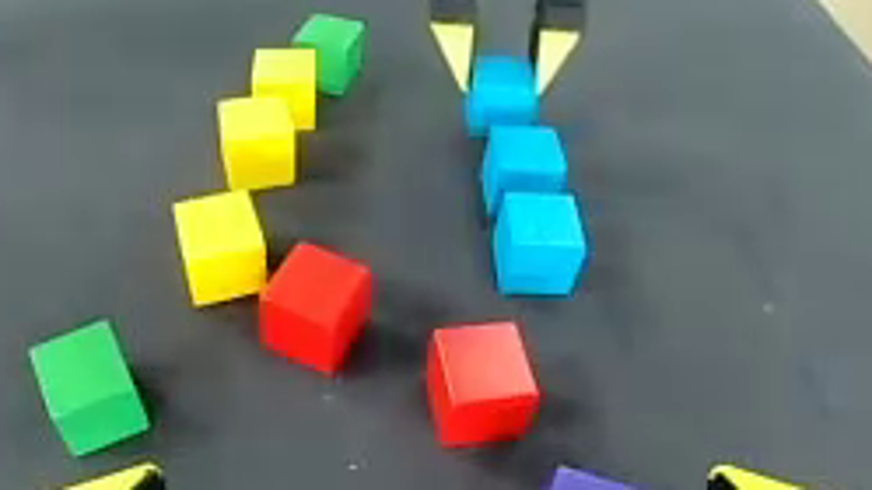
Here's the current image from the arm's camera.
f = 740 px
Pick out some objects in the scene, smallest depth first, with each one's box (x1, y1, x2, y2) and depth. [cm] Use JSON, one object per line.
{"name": "green cube", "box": [28, 318, 151, 455], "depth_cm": 20.6}
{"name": "red cube", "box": [427, 322, 543, 448], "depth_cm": 23.3}
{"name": "red cube", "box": [259, 242, 371, 374], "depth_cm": 24.8}
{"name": "yellow cube", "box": [172, 192, 266, 308], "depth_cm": 26.0}
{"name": "yellow cube", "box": [217, 98, 298, 189], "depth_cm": 30.7}
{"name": "yellow cube", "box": [252, 49, 319, 130], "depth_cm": 34.0}
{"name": "green cube", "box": [294, 14, 364, 98], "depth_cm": 37.1}

